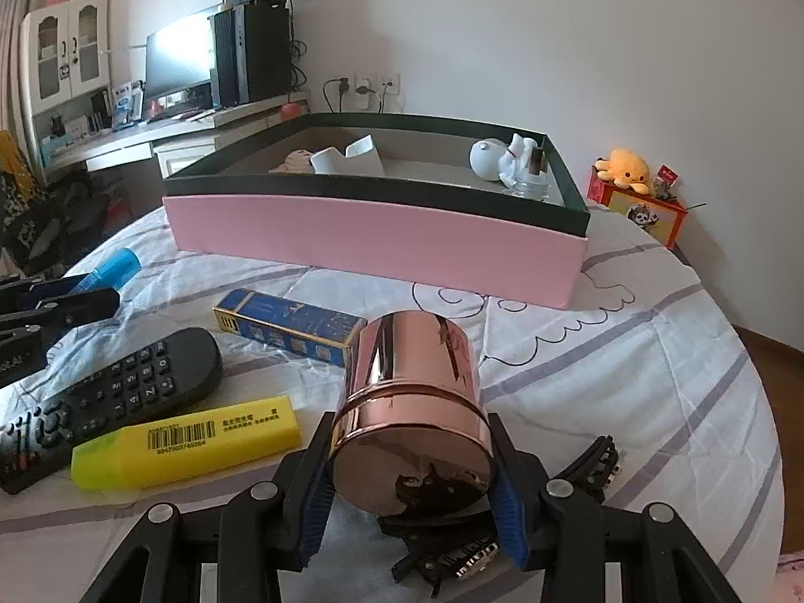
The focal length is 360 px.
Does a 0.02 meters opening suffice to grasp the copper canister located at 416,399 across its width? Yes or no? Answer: No.
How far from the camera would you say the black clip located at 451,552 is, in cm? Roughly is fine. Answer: 9 centimeters.
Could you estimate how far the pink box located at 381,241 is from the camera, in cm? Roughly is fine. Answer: 19 centimeters.
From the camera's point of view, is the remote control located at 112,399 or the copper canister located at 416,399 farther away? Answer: The remote control.
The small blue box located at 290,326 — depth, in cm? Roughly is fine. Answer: 16 centimeters.
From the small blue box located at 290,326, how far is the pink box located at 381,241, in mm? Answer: 70 millimeters.
